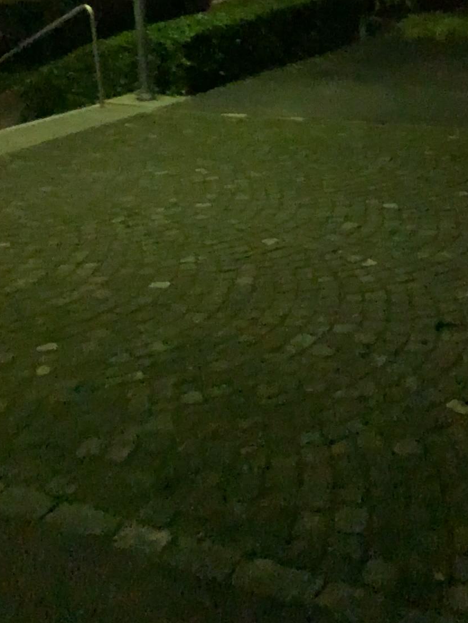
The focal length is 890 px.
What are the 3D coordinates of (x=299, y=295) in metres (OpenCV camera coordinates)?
(0.29, -0.07, 3.97)

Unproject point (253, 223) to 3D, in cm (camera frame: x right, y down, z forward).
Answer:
(11, -48, 493)

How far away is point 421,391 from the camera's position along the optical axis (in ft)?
10.2

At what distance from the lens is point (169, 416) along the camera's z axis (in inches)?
121

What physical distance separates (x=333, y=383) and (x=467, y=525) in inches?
34.4

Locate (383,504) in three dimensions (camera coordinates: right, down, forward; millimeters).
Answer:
(417, 535, 2545)

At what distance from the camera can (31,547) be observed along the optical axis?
97.5 inches

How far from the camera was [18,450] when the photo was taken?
115 inches

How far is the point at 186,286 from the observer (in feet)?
13.6

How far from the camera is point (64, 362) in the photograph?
349cm

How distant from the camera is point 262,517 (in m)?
2.53

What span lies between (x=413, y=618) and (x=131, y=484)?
936 millimetres

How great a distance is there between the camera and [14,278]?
4.37 m

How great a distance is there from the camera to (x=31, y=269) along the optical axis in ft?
14.7
